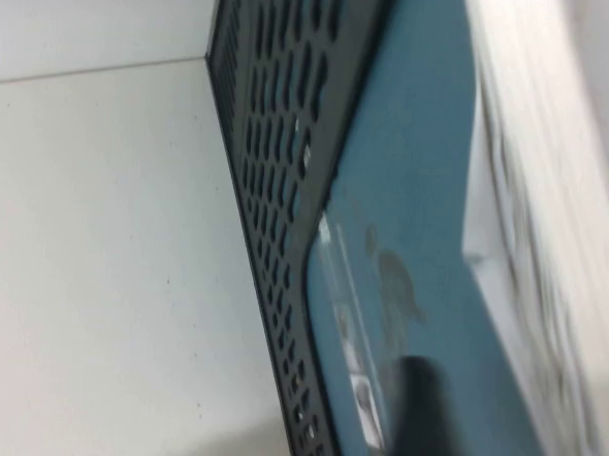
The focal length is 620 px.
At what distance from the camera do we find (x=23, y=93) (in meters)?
0.370

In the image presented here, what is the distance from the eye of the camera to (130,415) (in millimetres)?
361

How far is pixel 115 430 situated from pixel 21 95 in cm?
20.4

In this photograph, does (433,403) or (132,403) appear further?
(132,403)

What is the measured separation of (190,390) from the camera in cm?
36.7

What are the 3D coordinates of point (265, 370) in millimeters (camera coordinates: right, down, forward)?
(-23, 87, 375)

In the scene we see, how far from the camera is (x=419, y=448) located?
7.7 cm

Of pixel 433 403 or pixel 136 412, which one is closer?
pixel 433 403

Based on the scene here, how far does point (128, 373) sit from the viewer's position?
36.4 centimetres

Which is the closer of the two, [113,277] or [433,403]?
[433,403]

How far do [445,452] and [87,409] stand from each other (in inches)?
12.61

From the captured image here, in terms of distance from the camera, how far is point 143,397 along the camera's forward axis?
364 millimetres

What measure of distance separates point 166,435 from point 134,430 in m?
0.019

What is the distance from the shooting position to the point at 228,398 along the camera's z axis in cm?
36.8

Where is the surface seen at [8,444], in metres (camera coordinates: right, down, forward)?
(-0.163, 0.120, 0.344)

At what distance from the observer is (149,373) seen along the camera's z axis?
1.202ft

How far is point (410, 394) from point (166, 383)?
0.978ft
